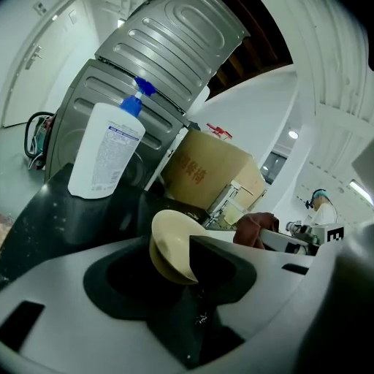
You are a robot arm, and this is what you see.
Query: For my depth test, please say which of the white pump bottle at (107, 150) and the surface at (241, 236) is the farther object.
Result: surface at (241, 236)
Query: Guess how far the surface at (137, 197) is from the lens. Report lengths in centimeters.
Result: 23.4
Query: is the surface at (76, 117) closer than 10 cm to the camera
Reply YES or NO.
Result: NO
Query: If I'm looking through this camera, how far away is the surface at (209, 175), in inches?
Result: 22.5
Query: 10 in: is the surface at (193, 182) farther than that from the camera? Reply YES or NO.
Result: YES
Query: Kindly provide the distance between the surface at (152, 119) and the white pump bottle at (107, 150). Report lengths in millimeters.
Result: 382
